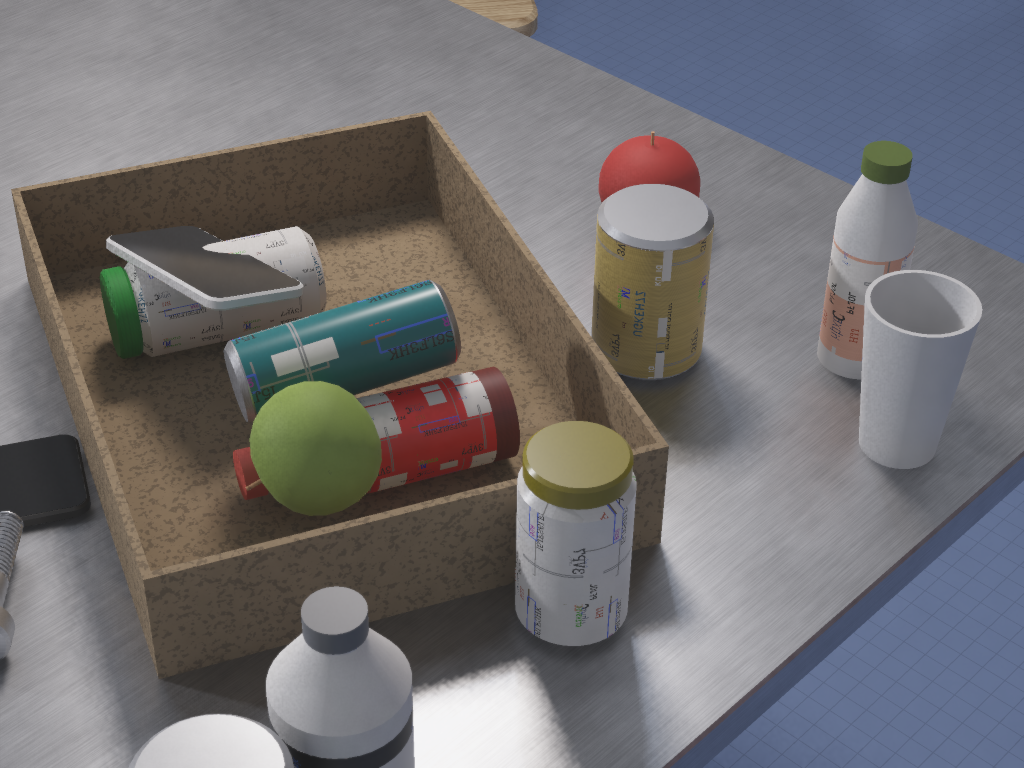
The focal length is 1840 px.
<question>What depth would a depth sensor at the camera report for pixel column 213, row 280? Roughly is fine.</question>
<answer>It's roughly 45 inches from the lens.</answer>
<question>Distance of the bottle at pixel column 342, row 689 from the lens? Roughly is fine.</question>
<answer>Looks like 33 inches.</answer>
<question>Give me the range from the camera to the phone at pixel column 204, row 268. Roughly is fine.</question>
<answer>The depth is 46 inches.</answer>
<question>Give me the range from the camera to pixel column 497, row 186. Roughly is fine.</question>
<answer>It's 55 inches away.</answer>
